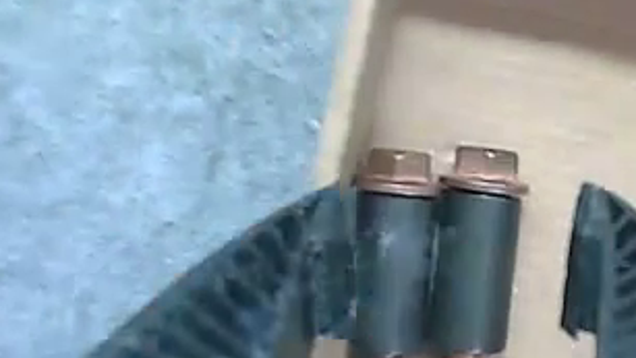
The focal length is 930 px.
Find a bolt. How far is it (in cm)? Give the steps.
Location: (481, 191)
Edges: (432, 316), (507, 324)
Apparent size = √((507 − 432)² + (324 − 316)²) = 75 px
Actual size ≈ 1.6 cm
Distance from the camera = focal length × actual size ÷ apparent size = 930 × 1.6 ÷ 75 = 19.8 cm
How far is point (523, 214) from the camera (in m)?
0.222
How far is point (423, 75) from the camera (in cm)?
22.5
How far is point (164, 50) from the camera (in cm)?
22.5
